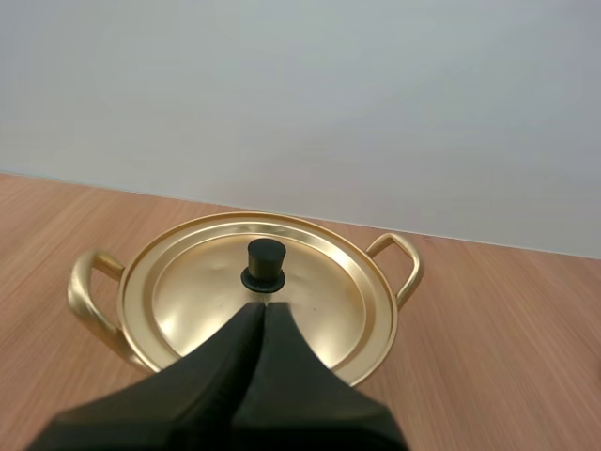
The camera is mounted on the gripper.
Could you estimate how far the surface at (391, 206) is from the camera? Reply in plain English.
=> Looks like 43.6 cm.
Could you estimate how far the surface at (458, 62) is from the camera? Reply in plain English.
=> Looks like 34.9 cm.
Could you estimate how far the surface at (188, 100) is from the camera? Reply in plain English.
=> Looks like 36.5 cm.
